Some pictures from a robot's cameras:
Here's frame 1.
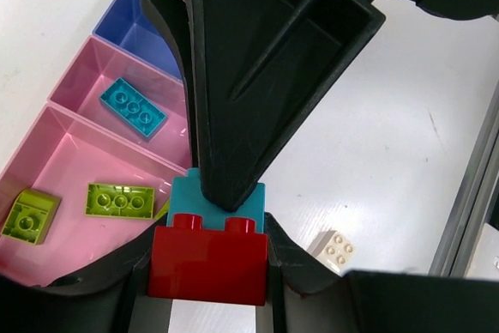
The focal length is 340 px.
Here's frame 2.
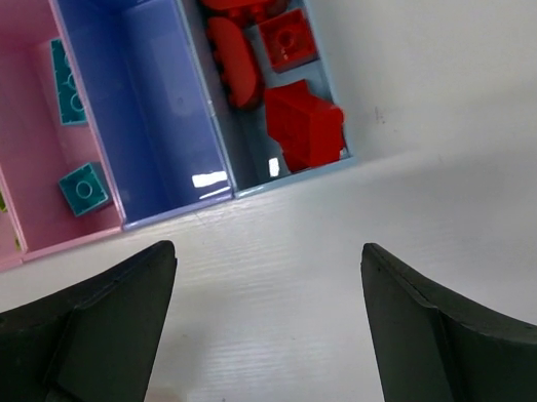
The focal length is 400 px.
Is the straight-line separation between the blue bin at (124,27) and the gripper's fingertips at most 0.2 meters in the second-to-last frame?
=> no
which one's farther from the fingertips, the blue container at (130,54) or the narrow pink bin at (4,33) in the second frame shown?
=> the narrow pink bin
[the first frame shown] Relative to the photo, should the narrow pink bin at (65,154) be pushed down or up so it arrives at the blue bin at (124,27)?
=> up
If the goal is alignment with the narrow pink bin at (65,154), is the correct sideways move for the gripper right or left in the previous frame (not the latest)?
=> left
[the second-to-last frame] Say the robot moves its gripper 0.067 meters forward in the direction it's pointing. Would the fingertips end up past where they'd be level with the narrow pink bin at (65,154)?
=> no
